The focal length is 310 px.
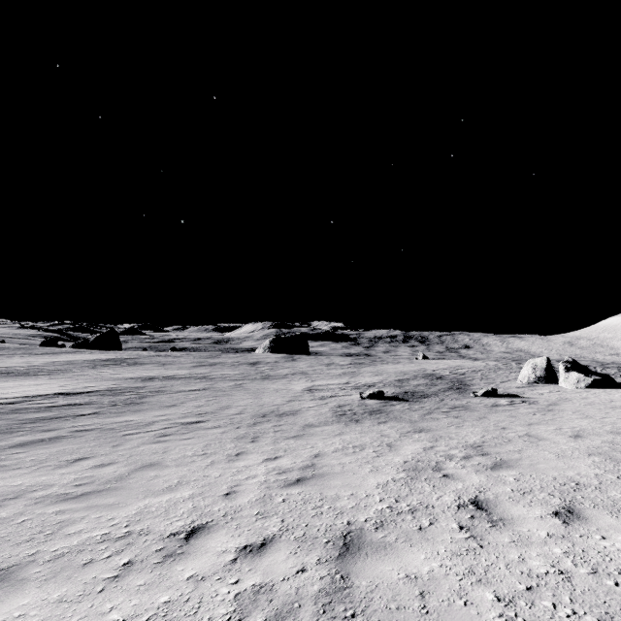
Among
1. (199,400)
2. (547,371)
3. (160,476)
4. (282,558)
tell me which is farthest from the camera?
(547,371)

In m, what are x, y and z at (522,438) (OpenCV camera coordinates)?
(5.95, 3.58, 8.72)

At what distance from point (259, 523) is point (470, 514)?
9.74 ft

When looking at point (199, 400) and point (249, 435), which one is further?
point (199, 400)

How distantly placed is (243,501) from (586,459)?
6958 mm

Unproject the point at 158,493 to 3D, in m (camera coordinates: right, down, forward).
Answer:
(-2.89, 3.48, 5.91)

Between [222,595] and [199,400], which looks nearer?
[222,595]

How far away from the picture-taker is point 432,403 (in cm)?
1709

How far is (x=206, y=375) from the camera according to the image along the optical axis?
31.3m

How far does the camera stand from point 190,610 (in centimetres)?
288

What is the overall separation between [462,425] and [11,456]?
13930 mm

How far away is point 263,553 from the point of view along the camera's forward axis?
12.2 ft

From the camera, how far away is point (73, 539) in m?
4.31

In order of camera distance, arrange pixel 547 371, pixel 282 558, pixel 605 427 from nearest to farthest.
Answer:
pixel 282 558, pixel 605 427, pixel 547 371

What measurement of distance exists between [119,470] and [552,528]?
27.1ft

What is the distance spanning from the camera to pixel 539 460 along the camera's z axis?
6566 millimetres

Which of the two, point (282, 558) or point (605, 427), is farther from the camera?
point (605, 427)

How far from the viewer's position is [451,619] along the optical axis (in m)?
2.55

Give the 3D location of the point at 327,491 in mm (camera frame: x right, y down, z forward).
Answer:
(302, 3215, 5516)

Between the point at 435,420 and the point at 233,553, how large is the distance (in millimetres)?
10509

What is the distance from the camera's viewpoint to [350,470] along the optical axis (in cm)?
663

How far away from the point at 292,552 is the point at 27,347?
87421mm

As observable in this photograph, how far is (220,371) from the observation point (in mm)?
36531
